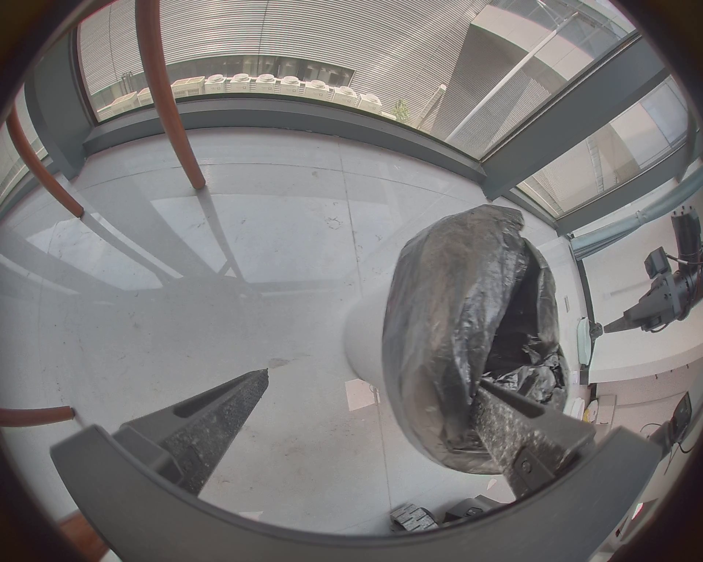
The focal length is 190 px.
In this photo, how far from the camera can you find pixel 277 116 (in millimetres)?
359

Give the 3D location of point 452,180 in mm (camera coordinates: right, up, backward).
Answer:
(372, 373, -605)

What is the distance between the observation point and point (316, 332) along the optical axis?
0.307 m

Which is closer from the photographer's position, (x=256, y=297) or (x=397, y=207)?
(x=256, y=297)

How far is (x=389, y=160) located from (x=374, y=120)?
0.132 meters

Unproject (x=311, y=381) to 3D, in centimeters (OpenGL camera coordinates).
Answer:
(-6.5, -16.1, -27.9)

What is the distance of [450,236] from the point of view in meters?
0.109

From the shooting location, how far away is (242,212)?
0.313m

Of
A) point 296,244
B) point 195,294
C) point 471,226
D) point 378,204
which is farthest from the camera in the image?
point 378,204

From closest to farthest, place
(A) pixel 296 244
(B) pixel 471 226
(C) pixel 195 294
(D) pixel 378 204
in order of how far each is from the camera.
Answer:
(B) pixel 471 226 → (C) pixel 195 294 → (A) pixel 296 244 → (D) pixel 378 204

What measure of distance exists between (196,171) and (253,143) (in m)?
0.173

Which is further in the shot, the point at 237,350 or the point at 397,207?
the point at 397,207

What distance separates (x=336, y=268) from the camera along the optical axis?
350 mm

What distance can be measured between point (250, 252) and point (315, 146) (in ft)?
1.059

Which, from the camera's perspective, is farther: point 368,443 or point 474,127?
point 474,127

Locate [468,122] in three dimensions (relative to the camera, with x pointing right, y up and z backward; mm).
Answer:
(419, 569, -489)

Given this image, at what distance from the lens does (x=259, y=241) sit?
0.311m

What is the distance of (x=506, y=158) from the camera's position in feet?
1.784

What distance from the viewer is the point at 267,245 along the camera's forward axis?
1.033 feet

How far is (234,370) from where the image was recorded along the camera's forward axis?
24.4 centimetres

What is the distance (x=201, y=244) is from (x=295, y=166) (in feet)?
0.851

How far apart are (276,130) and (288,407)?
23.85 inches

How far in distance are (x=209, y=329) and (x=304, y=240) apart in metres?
0.220
